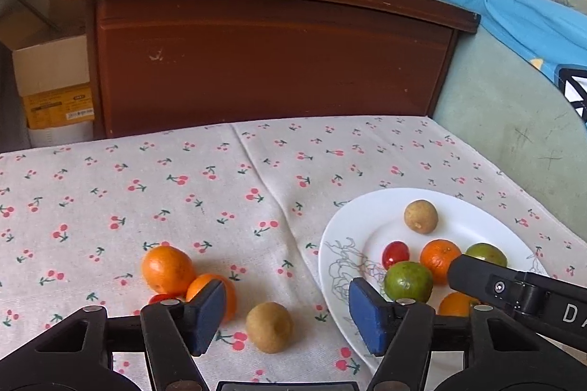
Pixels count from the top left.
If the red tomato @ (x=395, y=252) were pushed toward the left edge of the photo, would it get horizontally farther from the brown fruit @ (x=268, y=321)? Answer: No.
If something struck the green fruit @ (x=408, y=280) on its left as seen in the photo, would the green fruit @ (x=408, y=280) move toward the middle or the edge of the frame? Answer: The edge.
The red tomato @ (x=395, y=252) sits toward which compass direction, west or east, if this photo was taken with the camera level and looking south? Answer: West.
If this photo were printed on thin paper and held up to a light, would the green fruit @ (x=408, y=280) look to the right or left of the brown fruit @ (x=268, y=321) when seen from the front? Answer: Right.
